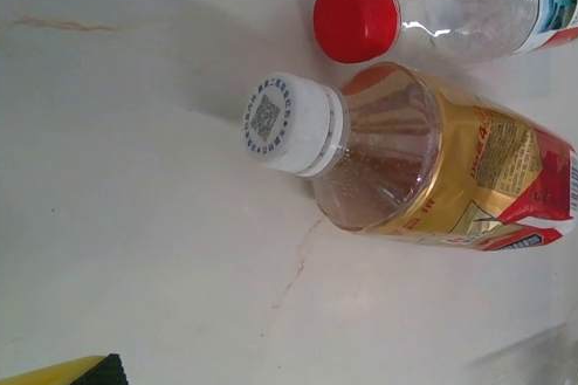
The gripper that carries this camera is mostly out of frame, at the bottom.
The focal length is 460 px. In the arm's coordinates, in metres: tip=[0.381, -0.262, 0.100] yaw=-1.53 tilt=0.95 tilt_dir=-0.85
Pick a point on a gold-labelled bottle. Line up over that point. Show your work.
Gold-labelled bottle: at (434, 159)
Going straight down, the gripper lands at: (166, 331)
Gap right in the picture ≈ 0.060 m
Gap up in the picture ≈ 0.055 m
Picture right, in the arm's axes = (cos(yaw), sin(yaw)) = (cos(-1.53), sin(-1.53)) = (0.041, -0.999)
Picture up, in the arm's axes = (-sin(yaw), cos(yaw)) = (0.999, 0.041)
Move = gap right * picture right + gap up * picture up = 0.060 * (0.041, -0.999) + 0.055 * (0.999, 0.041) = (0.057, -0.058) m
Goal = tip + move = (0.381, -0.262) + (0.057, -0.058) = (0.438, -0.320) m
Distance to move = sqrt(0.057^2 + (-0.058)^2) = 0.081 m
Lined up already (within 0.02 m)? 0.081 >= 0.02, so no
